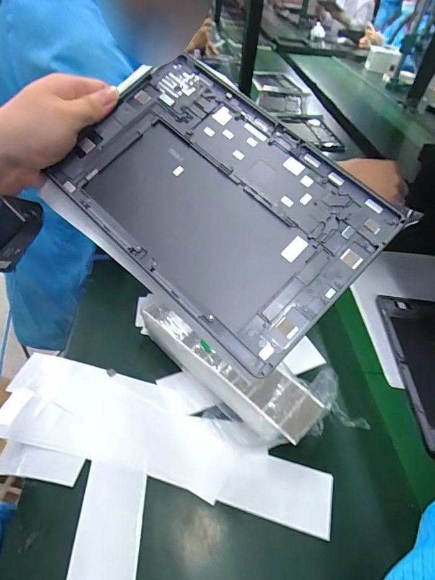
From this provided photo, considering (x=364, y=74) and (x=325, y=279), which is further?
(x=364, y=74)

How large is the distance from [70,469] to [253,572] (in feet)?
0.647

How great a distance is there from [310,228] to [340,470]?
0.265 meters

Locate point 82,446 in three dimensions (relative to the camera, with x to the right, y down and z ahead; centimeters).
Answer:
(-14.2, 16.5, 36.7)

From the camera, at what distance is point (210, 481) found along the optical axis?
1.162ft

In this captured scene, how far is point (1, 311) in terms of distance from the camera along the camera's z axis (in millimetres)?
961

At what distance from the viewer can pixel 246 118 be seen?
0.302 metres

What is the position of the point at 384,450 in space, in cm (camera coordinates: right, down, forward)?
(17.9, 17.2, 37.3)

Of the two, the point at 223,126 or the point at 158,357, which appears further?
the point at 158,357

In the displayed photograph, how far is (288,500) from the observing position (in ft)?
1.140

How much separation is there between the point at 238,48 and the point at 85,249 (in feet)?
7.520

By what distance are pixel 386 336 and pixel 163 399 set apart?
328 mm

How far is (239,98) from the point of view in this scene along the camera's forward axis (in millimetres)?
309

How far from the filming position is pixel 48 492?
340mm

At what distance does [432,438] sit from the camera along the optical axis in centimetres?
40.2

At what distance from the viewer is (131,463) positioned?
0.361m

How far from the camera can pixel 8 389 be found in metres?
0.421

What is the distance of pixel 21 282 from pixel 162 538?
1.967 ft

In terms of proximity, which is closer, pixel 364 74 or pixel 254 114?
pixel 254 114

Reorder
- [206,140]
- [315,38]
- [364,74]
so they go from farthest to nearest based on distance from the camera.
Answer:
1. [315,38]
2. [364,74]
3. [206,140]

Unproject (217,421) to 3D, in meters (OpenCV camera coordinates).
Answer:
(0.000, 0.150, 0.399)

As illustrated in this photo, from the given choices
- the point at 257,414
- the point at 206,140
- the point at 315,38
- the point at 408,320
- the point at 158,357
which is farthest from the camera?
the point at 315,38

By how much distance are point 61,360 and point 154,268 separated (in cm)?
26.3
